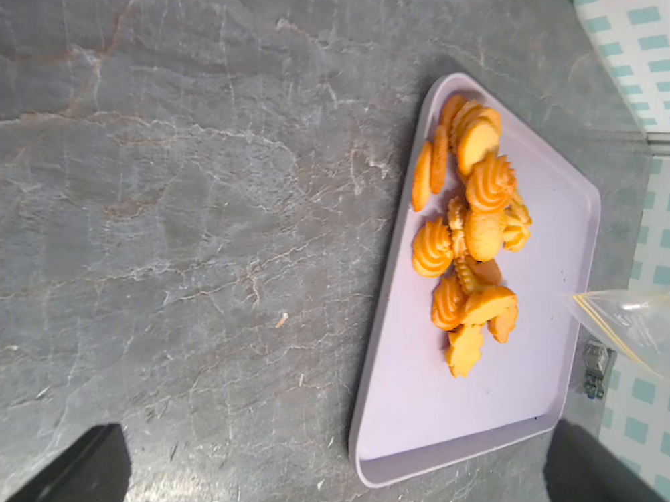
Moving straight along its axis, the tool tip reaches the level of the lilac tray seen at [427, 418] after 18 centimeters.
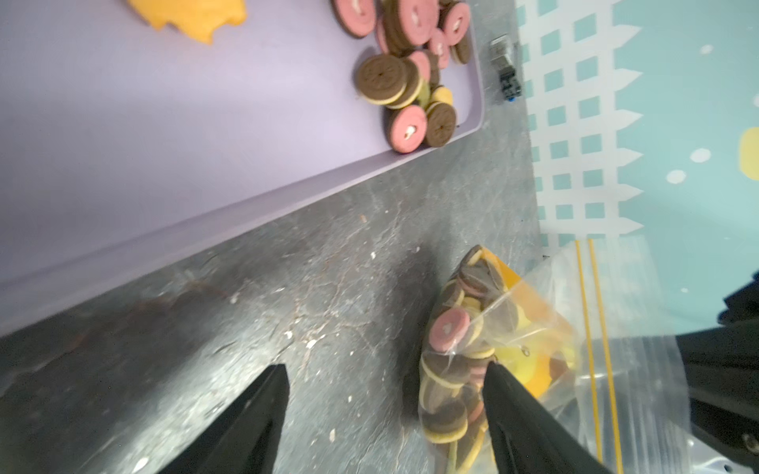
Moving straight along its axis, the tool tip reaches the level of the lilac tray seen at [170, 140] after 4 centimeters.
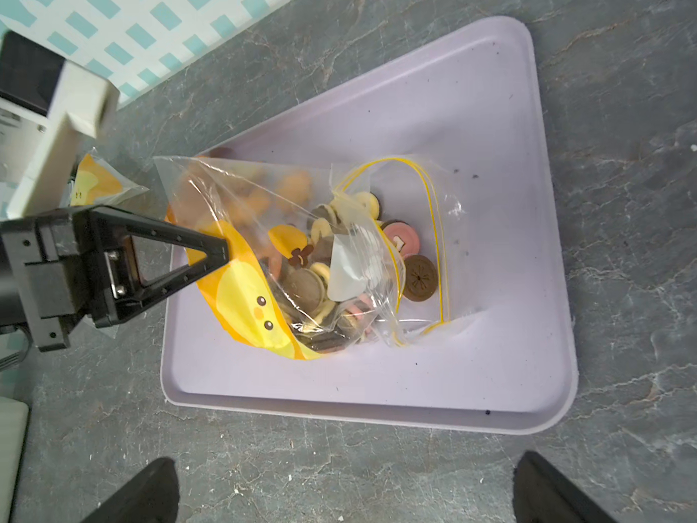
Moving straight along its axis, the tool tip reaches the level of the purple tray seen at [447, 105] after 24 centimeters.
